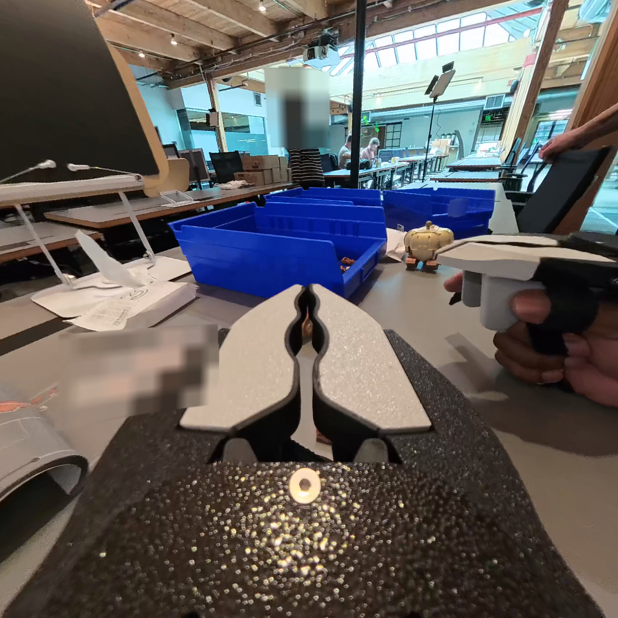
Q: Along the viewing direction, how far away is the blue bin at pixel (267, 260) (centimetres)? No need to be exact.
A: 34 centimetres
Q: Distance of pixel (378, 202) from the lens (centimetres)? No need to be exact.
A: 79 centimetres
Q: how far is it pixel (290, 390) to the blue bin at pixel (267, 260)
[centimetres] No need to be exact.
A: 29 centimetres
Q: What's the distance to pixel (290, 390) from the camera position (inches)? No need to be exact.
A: 3 inches
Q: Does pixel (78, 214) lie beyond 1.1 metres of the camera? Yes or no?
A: yes
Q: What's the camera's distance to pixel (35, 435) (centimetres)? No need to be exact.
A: 17 centimetres
